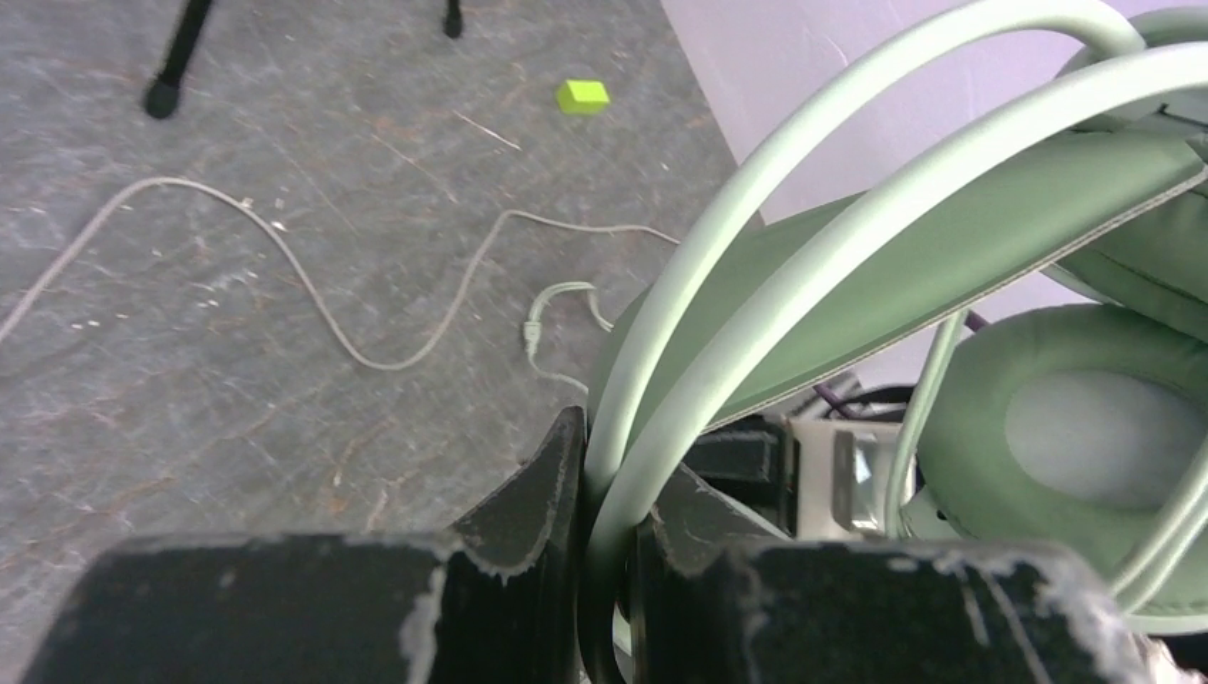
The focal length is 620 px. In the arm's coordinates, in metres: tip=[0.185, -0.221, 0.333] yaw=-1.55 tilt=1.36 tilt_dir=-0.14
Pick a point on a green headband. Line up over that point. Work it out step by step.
Green headband: at (913, 271)
Spot straight below the gripper: (605, 420)
Error right in the picture ≈ 0.008 m
Error up in the picture ≈ 0.009 m
Picture right, in the arm's axes = (cos(yaw), sin(yaw)) = (cos(-1.55), sin(-1.55)) = (0.021, -1.000)
Picture up, in the arm's axes = (-sin(yaw), cos(yaw)) = (1.000, 0.021)
Move = error right × picture right + error up × picture up = 0.008 × (0.021, -1.000) + 0.009 × (1.000, 0.021) = (0.009, -0.008) m
Goal = tip + move = (0.185, -0.221) + (0.009, -0.008) = (0.194, -0.229) m
Length of the move = √(0.009² + (-0.008)²) = 0.012 m
Lined up before moving (within 0.02 m)? 0.012 < 0.02, so yes
